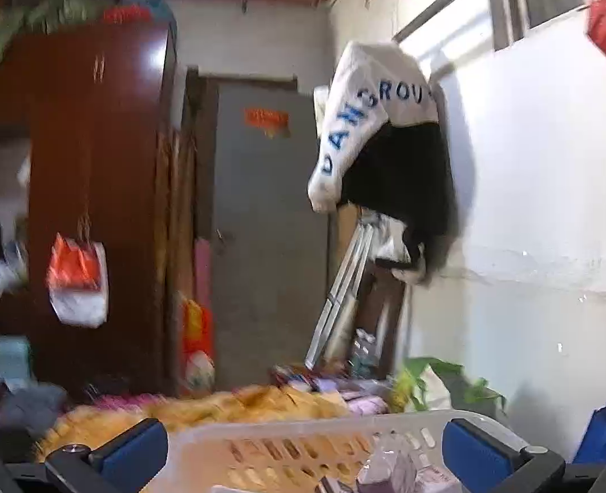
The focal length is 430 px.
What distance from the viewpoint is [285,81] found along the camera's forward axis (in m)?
2.798

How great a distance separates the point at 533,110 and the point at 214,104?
2.107 meters

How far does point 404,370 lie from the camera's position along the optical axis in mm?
1225

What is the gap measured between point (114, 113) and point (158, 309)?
1.151m

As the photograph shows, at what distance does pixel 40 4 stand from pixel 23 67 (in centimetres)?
46.2

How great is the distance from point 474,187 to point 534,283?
15.39 inches

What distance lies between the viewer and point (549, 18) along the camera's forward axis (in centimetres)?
89.4

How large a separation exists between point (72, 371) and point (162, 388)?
54.7 centimetres

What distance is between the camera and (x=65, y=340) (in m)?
2.073

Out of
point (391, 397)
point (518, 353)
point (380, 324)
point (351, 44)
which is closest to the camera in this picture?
point (518, 353)

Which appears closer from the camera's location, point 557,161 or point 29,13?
point 557,161

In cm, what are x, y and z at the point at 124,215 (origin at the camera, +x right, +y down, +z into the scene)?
(-96.6, -19.9, 217.7)

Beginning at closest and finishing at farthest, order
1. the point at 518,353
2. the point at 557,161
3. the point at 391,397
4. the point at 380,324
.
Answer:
the point at 557,161
the point at 518,353
the point at 391,397
the point at 380,324

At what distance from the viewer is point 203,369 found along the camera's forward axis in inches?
95.60

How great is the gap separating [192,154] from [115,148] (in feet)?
1.905

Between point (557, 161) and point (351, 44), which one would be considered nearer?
point (557, 161)

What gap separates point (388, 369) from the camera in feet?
5.242

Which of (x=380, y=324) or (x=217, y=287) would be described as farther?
(x=217, y=287)

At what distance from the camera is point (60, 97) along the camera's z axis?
2.065 meters

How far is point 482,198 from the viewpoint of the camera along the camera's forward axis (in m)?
1.174

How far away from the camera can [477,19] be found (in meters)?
1.159

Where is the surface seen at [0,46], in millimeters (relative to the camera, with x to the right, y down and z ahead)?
(-1806, -1336, 1908)

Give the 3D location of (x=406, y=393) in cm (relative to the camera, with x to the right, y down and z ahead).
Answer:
(23.5, 32.5, 89.7)
